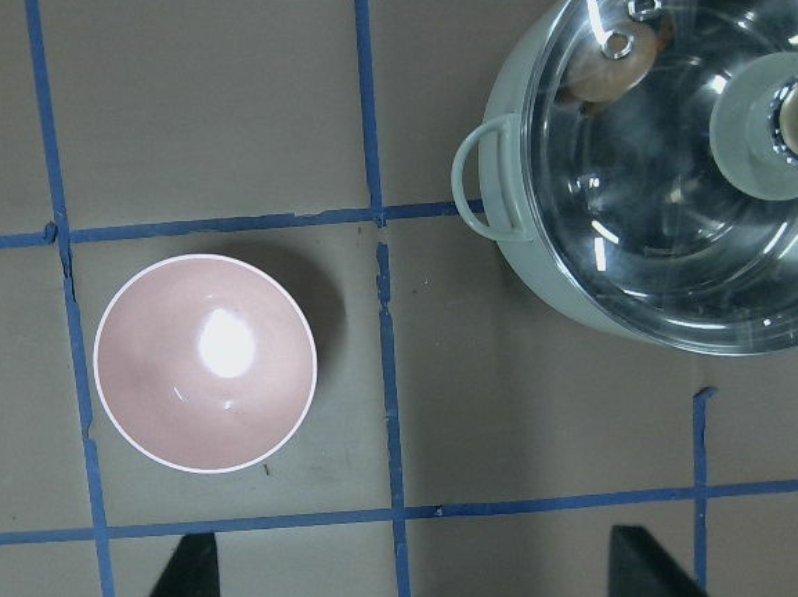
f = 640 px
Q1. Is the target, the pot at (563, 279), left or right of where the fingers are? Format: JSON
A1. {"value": "right"}

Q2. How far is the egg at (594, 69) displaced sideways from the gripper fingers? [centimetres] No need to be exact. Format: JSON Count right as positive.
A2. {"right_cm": 13}

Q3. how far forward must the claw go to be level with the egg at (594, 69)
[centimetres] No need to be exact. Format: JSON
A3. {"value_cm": 26}

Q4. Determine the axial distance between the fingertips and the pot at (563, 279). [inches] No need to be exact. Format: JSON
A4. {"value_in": 8}

